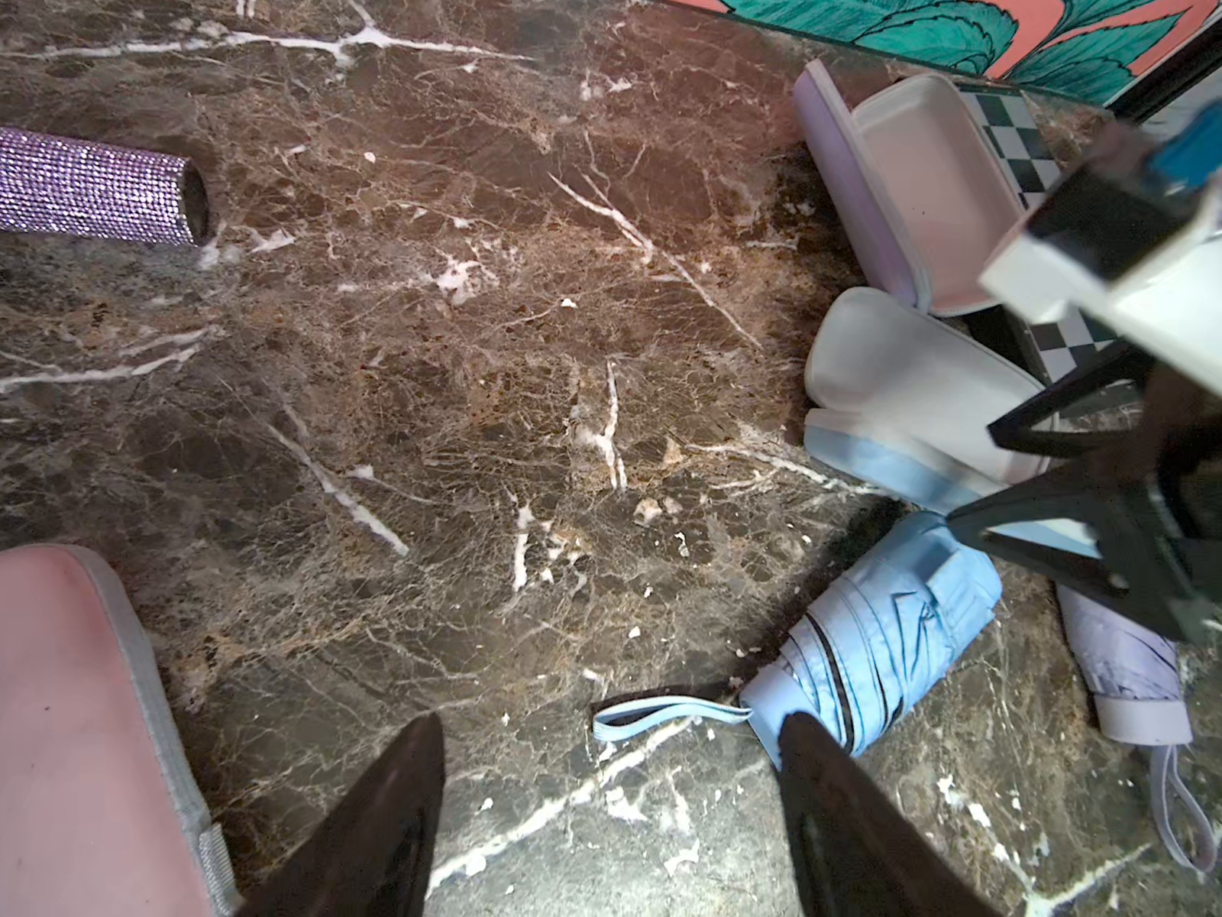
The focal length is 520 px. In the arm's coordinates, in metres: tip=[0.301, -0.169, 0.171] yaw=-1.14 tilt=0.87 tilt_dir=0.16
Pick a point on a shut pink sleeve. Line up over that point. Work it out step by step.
Shut pink sleeve: at (19, 715)
Where the gripper would land: (502, 685)
Offset right in the image ~ -0.151 m
Offset up in the image ~ -0.003 m
Image right, in the arm's axes = (cos(yaw), sin(yaw)) = (cos(-1.14), sin(-1.14)) = (0.418, -0.909)
Image up, in the arm's axes = (-sin(yaw), cos(yaw)) = (0.909, 0.418)
Move = offset right * image right + offset up * image up = -0.151 * (0.418, -0.909) + (-0.003) * (0.909, 0.418) = (-0.066, 0.136) m
Target = tip + move = (0.301, -0.169) + (-0.066, 0.136) = (0.235, -0.033) m
Length of the move = sqrt((-0.066)**2 + 0.136**2) = 0.151 m
Lined up before the move (within 0.02 m)? 0.151 >= 0.02, so no
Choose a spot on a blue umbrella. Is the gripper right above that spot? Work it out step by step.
Blue umbrella: at (884, 643)
Where the gripper would land: (502, 685)
Offset right in the image ~ 0.185 m
Offset up in the image ~ 0.016 m
Image right, in the arm's axes = (cos(yaw), sin(yaw)) = (cos(-1.14), sin(-1.14)) = (0.418, -0.909)
Image up, in the arm's axes = (-sin(yaw), cos(yaw)) = (0.909, 0.418)
Move = offset right * image right + offset up * image up = 0.185 * (0.418, -0.909) + 0.016 * (0.909, 0.418) = (0.092, -0.161) m
Target = tip + move = (0.301, -0.169) + (0.092, -0.161) = (0.393, -0.330) m
Length of the move = sqrt(0.092**2 + (-0.161)**2) = 0.185 m
Lined up (within 0.02 m)? 0.185 >= 0.02, so no
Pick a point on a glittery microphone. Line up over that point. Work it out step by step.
Glittery microphone: at (35, 178)
Where the gripper would land: (502, 685)
Offset right in the image ~ -0.206 m
Offset up in the image ~ 0.185 m
Image right, in the arm's axes = (cos(yaw), sin(yaw)) = (cos(-1.14), sin(-1.14)) = (0.418, -0.909)
Image up, in the arm's axes = (-sin(yaw), cos(yaw)) = (0.909, 0.418)
Move = offset right * image right + offset up * image up = -0.206 * (0.418, -0.909) + 0.185 * (0.909, 0.418) = (0.082, 0.265) m
Target = tip + move = (0.301, -0.169) + (0.082, 0.265) = (0.383, 0.096) m
Length of the move = sqrt(0.082**2 + 0.265**2) = 0.277 m
Lined up before the move (within 0.02 m)? 0.277 >= 0.02, so no
